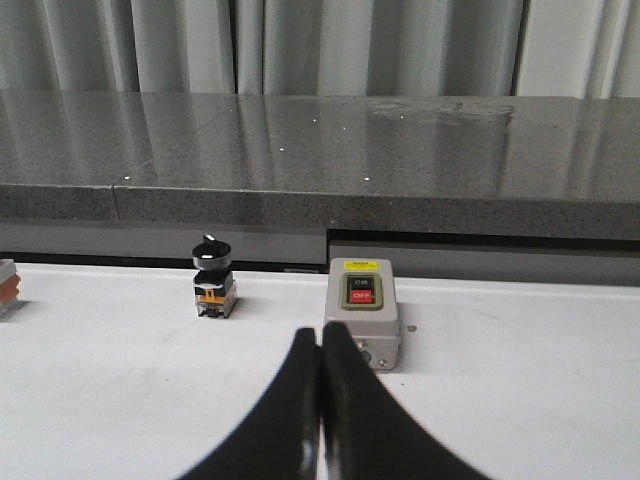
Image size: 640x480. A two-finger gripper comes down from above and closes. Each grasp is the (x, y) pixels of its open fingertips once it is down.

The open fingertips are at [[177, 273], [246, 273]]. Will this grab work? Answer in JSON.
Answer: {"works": true}

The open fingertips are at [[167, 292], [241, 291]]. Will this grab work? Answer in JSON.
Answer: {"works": false, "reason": "misses"}

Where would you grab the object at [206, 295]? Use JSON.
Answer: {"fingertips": [[182, 276], [244, 268]]}

